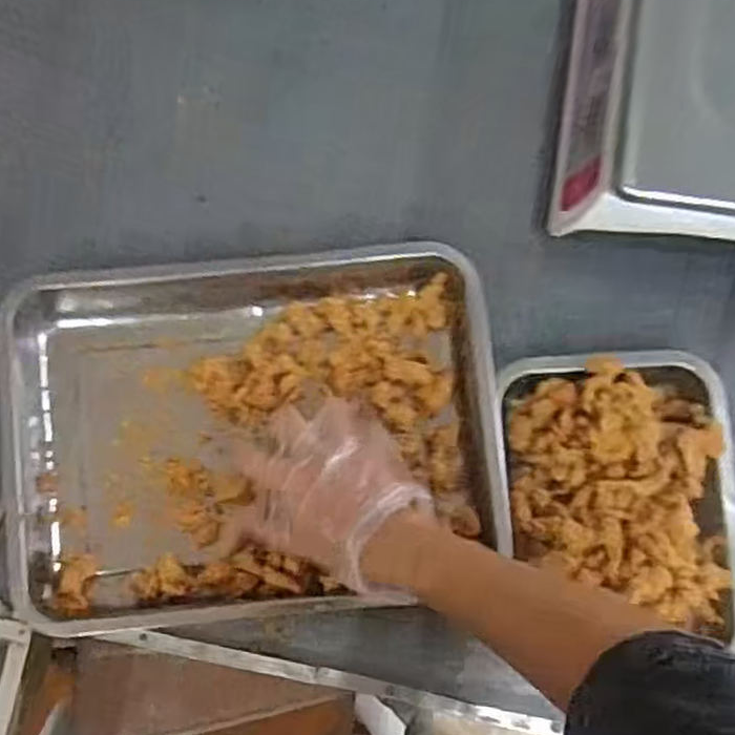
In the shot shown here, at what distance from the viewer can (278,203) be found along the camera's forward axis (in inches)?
29.46

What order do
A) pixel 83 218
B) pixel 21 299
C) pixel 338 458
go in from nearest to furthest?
pixel 338 458
pixel 21 299
pixel 83 218

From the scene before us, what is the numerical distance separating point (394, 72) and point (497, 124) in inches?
4.09

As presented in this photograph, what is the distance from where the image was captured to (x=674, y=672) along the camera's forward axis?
0.36m

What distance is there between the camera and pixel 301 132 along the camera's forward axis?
0.76 metres

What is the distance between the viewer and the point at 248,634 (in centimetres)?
60.8

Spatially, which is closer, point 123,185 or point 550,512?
point 550,512

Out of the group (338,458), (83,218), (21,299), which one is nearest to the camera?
(338,458)

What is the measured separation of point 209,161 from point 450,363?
11.10 inches

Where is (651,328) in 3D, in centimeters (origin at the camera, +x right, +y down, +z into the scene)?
(24.1, -2.5, 71.6)

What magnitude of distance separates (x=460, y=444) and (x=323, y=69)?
360mm

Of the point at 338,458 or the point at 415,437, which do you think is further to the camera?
the point at 415,437

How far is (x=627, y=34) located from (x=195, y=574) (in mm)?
543

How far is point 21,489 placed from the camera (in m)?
0.60

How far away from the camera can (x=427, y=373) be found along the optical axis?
2.222 ft

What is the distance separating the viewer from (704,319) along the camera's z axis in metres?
0.72

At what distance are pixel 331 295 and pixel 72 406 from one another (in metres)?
0.24

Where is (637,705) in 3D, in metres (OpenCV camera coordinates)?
(0.130, 0.162, 0.357)

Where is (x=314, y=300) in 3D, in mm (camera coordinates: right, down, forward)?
(-48, -50, 699)

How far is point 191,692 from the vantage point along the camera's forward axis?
85.0cm

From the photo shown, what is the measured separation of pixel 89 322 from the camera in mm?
676

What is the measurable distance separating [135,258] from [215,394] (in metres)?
0.15
